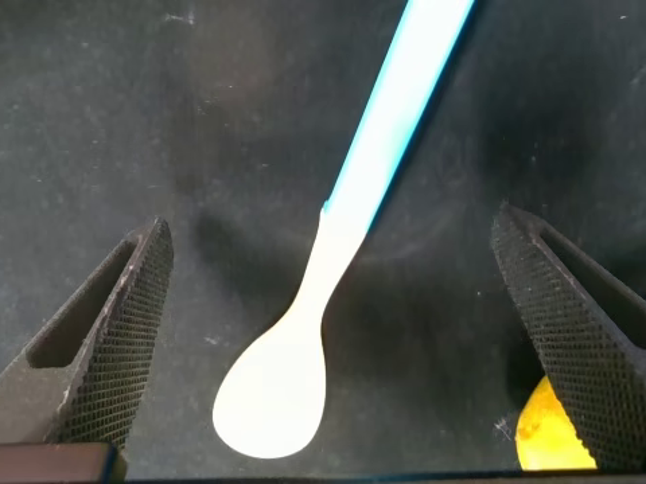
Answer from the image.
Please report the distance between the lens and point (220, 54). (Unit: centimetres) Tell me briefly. Point (220, 54) lies at roughly 11.9 centimetres from the camera.
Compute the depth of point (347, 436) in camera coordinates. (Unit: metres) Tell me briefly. The camera sees point (347, 436) at a depth of 0.179 metres.
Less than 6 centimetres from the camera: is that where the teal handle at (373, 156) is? No
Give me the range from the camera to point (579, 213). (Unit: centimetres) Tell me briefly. From the lens, point (579, 213) is about 13.9 centimetres away.
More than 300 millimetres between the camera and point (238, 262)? No
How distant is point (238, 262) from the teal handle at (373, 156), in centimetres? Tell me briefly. The teal handle at (373, 156) and point (238, 262) are 5.7 centimetres apart.
